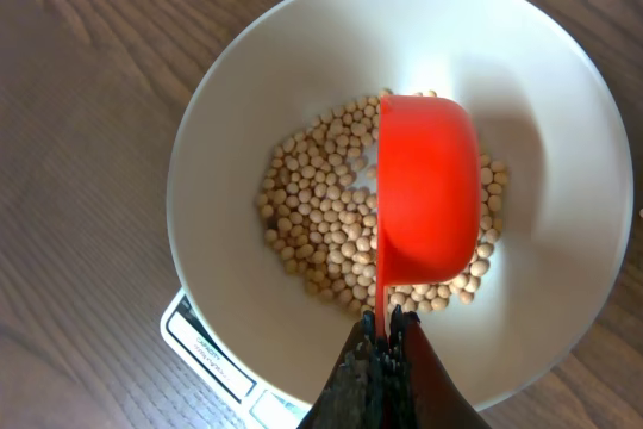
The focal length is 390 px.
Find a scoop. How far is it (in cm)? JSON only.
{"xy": [428, 173], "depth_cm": 9.6}
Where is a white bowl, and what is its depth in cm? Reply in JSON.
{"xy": [329, 49], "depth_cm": 17.7}
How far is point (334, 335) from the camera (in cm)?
17.8
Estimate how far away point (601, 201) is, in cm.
13.1
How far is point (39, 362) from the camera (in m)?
0.26
